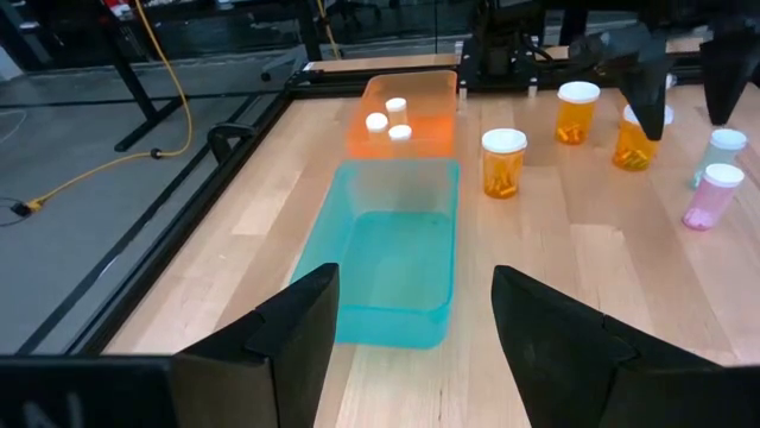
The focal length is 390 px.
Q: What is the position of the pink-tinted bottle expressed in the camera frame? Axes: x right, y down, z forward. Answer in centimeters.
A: (29.2, -3.4, 32.9)
